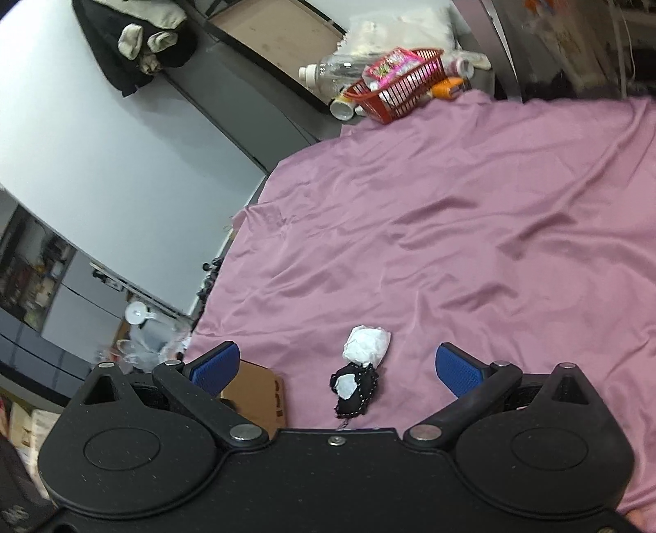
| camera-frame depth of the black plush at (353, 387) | 0.277 m. |
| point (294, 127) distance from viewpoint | 1.270 m. |
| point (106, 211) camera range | 1.037 m. |
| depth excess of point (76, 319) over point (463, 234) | 1.410 m. |
